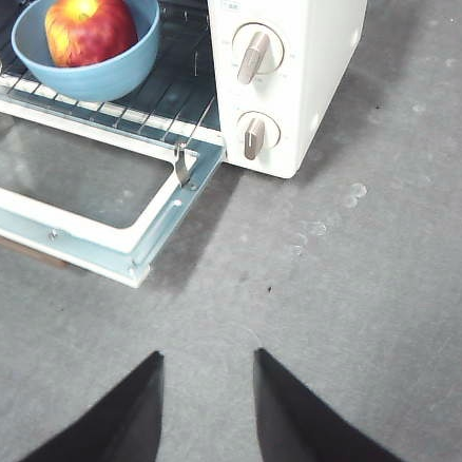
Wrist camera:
[INFO] finger-to-apple at pixel [91, 31] gap: 325 millimetres.
